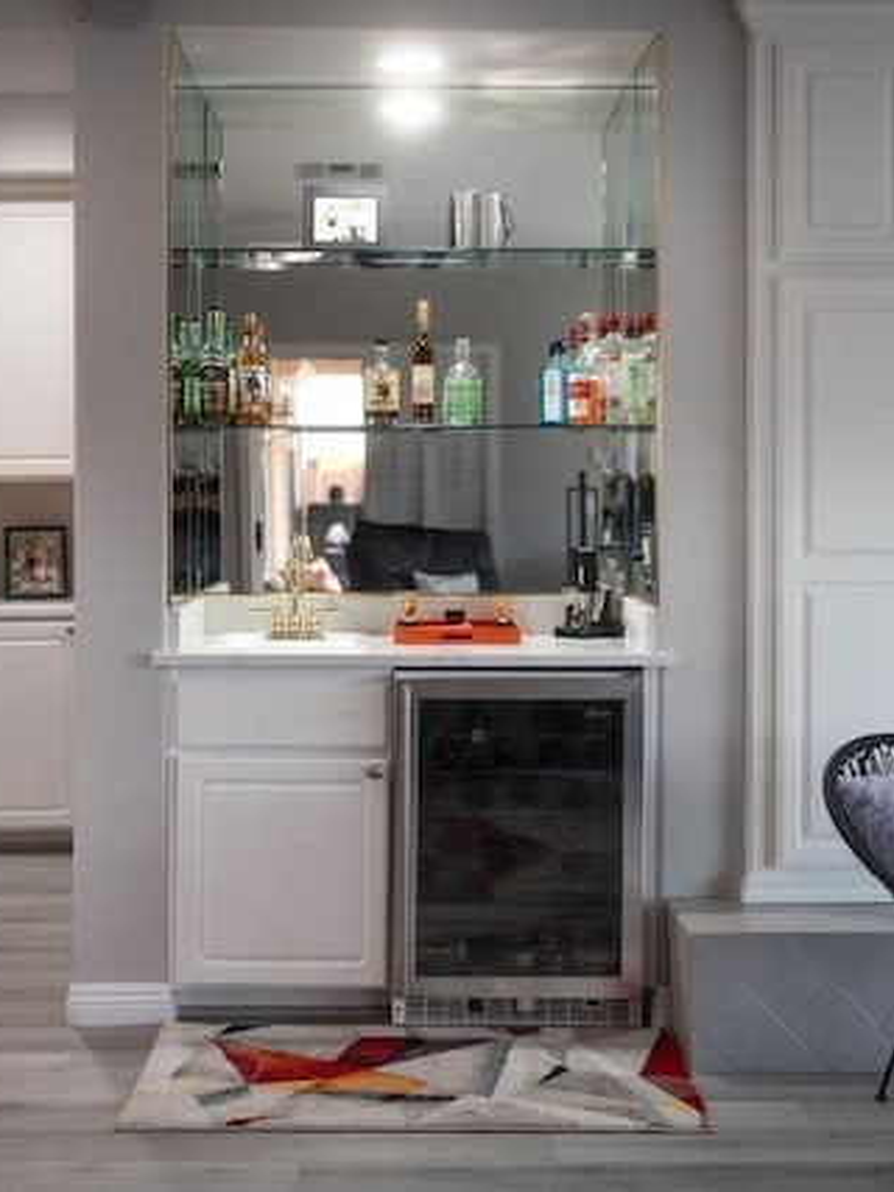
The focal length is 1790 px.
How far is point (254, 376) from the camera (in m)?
4.555
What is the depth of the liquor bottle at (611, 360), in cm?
446.5
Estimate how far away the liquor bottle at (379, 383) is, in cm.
457.8
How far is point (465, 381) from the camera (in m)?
4.582
